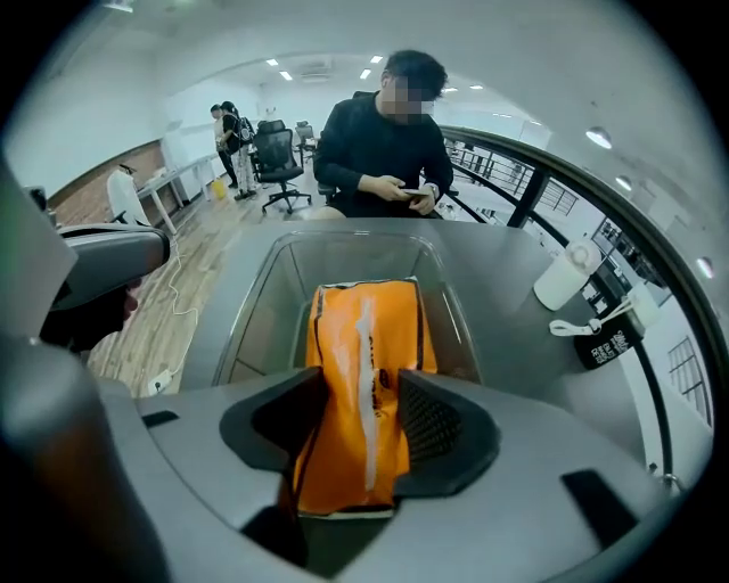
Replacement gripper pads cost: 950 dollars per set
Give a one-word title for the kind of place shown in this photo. Office
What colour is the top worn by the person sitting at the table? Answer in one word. Black
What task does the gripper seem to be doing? It is picking up or placing a soft package at a clear plastic bin.
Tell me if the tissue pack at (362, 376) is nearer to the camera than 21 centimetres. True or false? True
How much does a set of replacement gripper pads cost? 950 dollars
